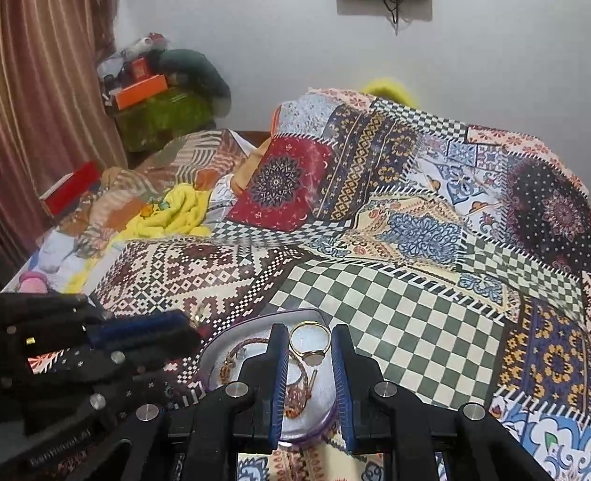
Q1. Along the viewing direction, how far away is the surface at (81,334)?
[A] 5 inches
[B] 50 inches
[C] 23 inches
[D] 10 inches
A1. A

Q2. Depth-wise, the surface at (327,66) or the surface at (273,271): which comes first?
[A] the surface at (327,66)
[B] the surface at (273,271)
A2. B

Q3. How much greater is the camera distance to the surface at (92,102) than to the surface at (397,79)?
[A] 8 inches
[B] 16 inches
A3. A

